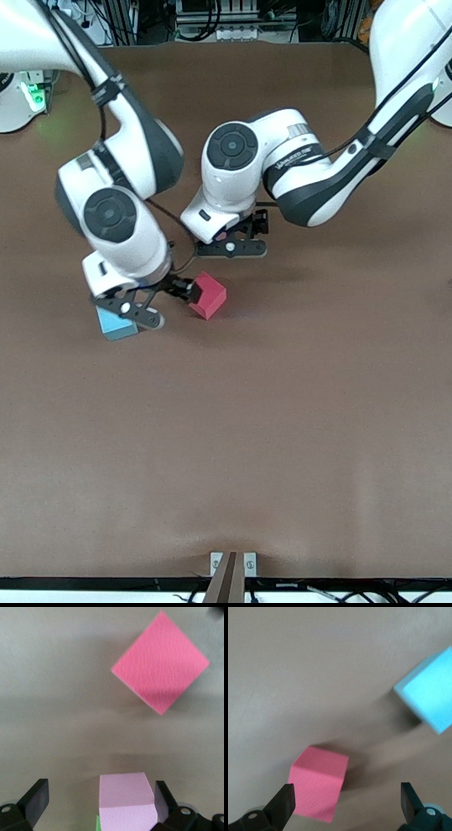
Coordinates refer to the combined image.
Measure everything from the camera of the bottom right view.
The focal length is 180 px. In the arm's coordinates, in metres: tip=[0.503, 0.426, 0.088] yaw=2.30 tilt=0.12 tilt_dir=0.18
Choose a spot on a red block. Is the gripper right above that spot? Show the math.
Red block: at (319, 789)
Going straight down, the gripper lands at: (355, 748)
Gap right in the image ~ -0.037 m
Gap up in the image ~ -0.027 m
Image right, in the arm's axes = (cos(yaw), sin(yaw)) = (cos(2.30), sin(2.30)) = (-0.666, 0.746)
Image up, in the arm's axes = (-sin(yaw), cos(yaw)) = (-0.746, -0.666)
Move = gap right * image right + gap up * image up = -0.037 * (-0.666, 0.746) + (-0.027) * (-0.746, -0.666) = (0.045, -0.010) m
New position = tip + move = (0.503, 0.426) + (0.045, -0.010) = (0.548, 0.416) m
Length of the move = sqrt(0.045**2 + (-0.010)**2) = 0.046 m
Lined up (within 0.02 m)? 0.046 >= 0.02, so no
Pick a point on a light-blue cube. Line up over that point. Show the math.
Light-blue cube: at (440, 689)
Going straight down, the gripper lands at: (355, 748)
Gap right in the image ~ 0.087 m
Gap up in the image ~ 0.086 m
Image right, in the arm's axes = (cos(yaw), sin(yaw)) = (cos(2.30), sin(2.30)) = (-0.666, 0.746)
Image up, in the arm's axes = (-sin(yaw), cos(yaw)) = (-0.746, -0.666)
Move = gap right * image right + gap up * image up = 0.087 * (-0.666, 0.746) + 0.086 * (-0.746, -0.666) = (-0.122, 0.008) m
New position = tip + move = (0.503, 0.426) + (-0.122, 0.008) = (0.381, 0.434) m
Length of the move = sqrt((-0.122)**2 + 0.008**2) = 0.122 m
Already lined up (within 0.02 m)? 0.122 >= 0.02, so no
